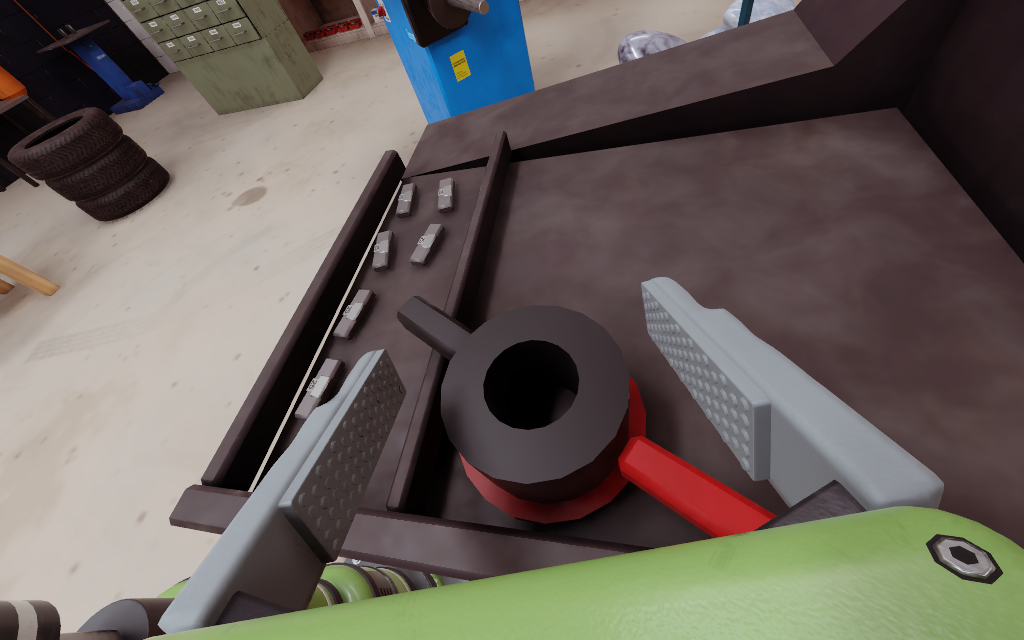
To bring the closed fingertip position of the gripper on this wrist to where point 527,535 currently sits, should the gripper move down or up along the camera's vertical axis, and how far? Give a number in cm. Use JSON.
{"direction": "down", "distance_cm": 7.8}

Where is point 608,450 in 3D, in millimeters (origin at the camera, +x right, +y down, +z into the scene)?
(38, 51, 148)

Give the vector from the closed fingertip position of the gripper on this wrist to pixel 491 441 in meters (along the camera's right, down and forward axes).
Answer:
(-0.010, 0.042, 0.008)

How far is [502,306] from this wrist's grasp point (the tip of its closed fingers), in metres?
0.114

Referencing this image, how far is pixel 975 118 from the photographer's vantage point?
23.2 cm

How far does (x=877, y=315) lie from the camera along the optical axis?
19.4cm

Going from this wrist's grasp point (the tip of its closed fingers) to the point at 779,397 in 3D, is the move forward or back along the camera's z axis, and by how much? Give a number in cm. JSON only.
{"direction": "back", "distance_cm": 7.6}

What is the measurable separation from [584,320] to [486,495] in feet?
0.318

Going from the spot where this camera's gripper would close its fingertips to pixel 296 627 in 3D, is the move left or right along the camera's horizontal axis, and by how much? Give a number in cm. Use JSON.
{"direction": "left", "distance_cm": 2.7}

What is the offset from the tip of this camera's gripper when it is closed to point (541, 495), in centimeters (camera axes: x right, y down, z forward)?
(1.1, 6.6, 1.3)

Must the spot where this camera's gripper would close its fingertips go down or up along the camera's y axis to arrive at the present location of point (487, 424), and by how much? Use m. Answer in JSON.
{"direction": "down", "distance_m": 0.036}

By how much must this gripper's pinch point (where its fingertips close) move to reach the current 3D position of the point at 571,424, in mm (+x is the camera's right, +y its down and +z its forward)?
(22, 34, 4)

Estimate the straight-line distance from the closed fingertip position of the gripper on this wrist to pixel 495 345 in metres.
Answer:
0.036

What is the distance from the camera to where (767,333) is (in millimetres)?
203

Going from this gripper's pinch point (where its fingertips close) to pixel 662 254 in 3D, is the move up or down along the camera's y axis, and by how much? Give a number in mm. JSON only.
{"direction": "up", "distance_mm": 51}

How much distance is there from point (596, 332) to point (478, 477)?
0.306 feet

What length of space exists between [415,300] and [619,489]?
0.142 m

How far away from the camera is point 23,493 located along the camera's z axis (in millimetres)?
1411

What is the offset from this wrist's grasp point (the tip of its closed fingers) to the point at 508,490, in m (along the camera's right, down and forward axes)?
(-0.003, 0.066, 0.017)

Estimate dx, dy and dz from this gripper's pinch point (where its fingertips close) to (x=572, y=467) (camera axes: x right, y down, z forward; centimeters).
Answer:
(2.1, 4.7, -0.6)
